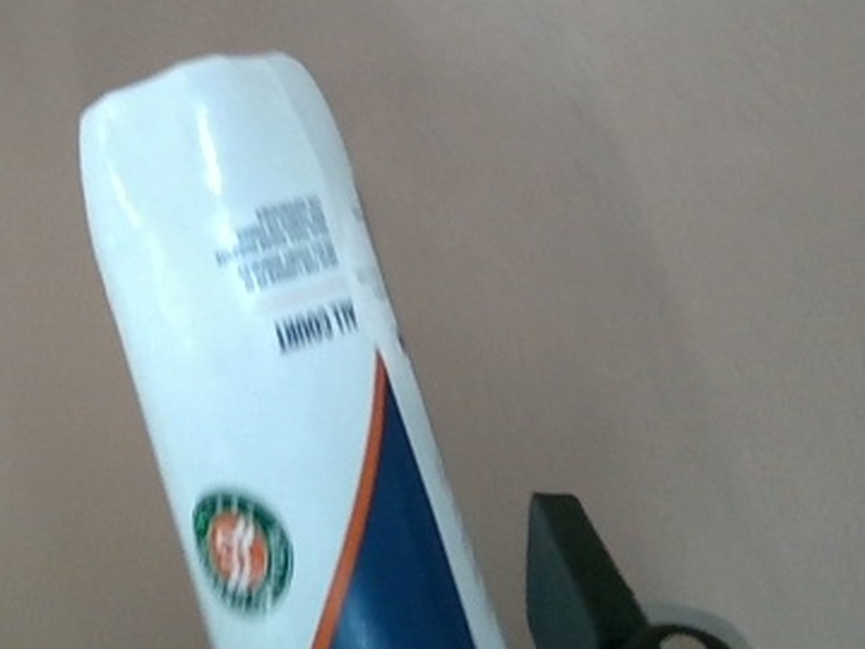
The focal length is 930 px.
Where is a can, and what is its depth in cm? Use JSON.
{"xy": [356, 640], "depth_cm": 21.7}
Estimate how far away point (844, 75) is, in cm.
26.3
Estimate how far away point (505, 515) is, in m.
0.281
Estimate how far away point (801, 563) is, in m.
0.264
